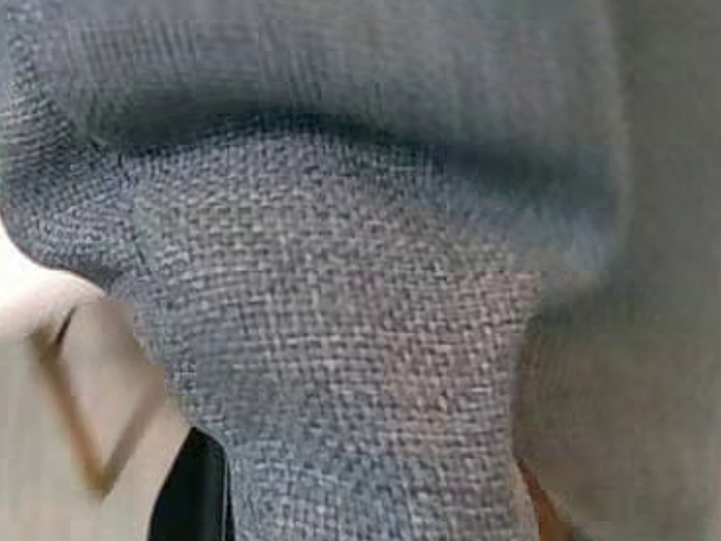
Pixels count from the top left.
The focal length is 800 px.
| depth of the point at (x=122, y=38) | 0.064 metres |
| distance from camera to the point at (x=249, y=410) | 0.065 metres |
| the point at (x=102, y=67) camera distance | 0.065 metres |
